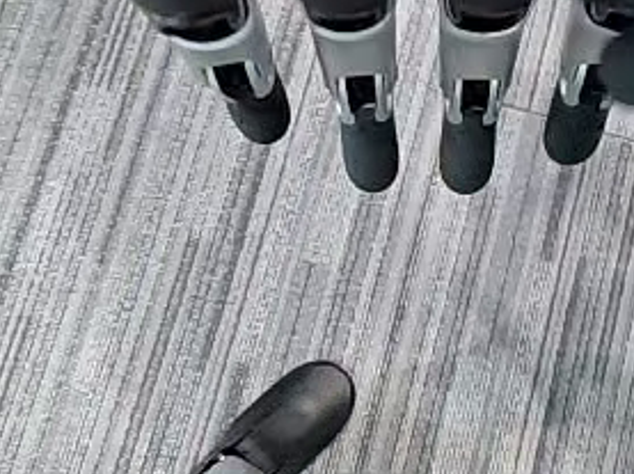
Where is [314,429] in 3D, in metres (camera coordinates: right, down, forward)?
(-0.001, 0.136, 0.504)

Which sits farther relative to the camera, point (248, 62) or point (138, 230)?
point (138, 230)

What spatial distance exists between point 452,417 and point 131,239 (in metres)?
0.272

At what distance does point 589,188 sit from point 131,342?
0.370 metres

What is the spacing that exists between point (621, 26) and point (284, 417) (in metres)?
0.452

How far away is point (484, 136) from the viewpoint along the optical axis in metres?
0.157

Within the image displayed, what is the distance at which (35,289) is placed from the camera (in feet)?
1.811

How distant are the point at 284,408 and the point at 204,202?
167 millimetres

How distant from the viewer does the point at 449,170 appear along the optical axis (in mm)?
172

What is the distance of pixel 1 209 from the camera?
1.845ft

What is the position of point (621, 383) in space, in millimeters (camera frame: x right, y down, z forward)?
(238, 115, 524)

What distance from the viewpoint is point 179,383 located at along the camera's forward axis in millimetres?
538

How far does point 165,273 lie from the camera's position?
0.552 meters

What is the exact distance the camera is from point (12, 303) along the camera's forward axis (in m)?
0.550

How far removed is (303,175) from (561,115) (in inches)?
16.48

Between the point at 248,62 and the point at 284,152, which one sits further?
the point at 284,152

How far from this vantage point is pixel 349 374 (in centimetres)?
52.8

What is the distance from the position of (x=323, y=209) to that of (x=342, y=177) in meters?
0.029

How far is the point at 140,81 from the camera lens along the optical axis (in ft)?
1.893

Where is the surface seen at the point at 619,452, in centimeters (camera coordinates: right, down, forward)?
(23.3, 16.7, 51.5)
